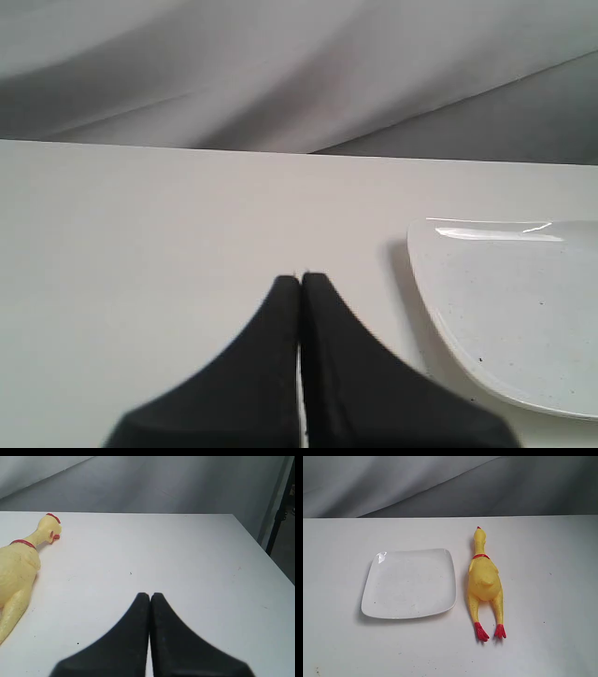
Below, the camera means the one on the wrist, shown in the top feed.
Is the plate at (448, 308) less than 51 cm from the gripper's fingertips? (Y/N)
Y

